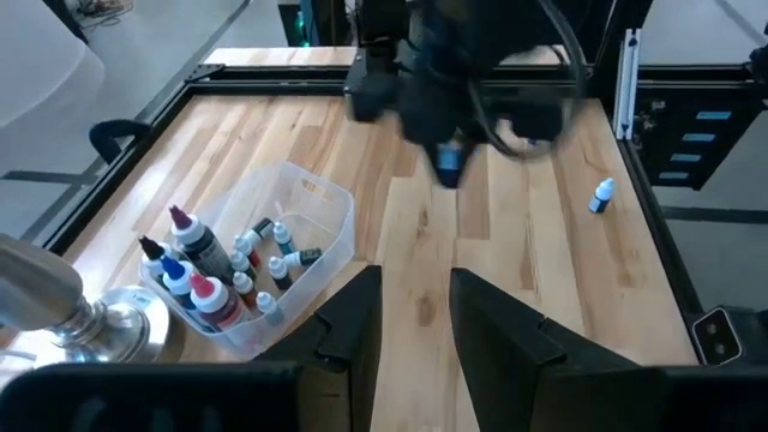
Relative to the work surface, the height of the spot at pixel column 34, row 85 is 29.7 centimetres.
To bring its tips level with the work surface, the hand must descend 28.7 centimetres.
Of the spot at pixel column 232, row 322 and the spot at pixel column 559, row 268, the spot at pixel column 232, row 322 is higher.
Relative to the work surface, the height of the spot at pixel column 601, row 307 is 0.0 centimetres.
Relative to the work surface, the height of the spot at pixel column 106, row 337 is 6.1 centimetres.
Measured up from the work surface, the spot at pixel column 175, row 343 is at 1.9 centimetres.
